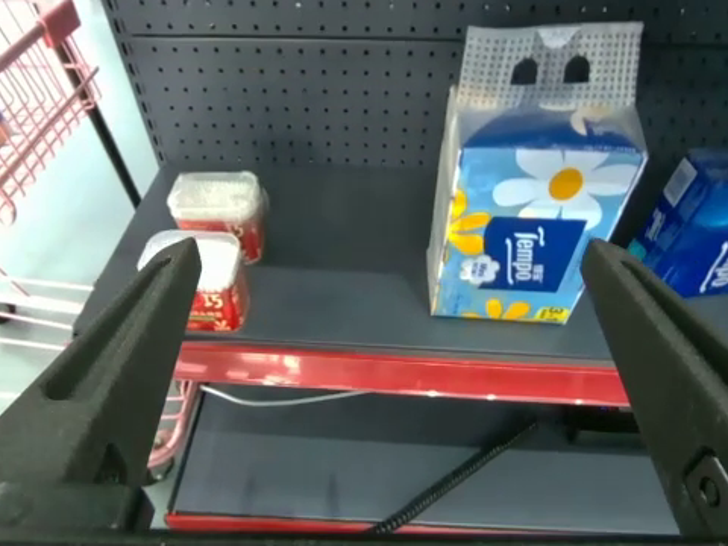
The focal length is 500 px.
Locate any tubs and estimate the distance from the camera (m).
column 214, row 241, 0.462 meters
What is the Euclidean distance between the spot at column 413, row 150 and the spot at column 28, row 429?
Straight line: 0.642 meters.
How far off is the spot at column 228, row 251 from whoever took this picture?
About 0.458 meters from the camera.
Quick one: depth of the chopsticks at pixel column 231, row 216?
I don't see any chopsticks in this image.
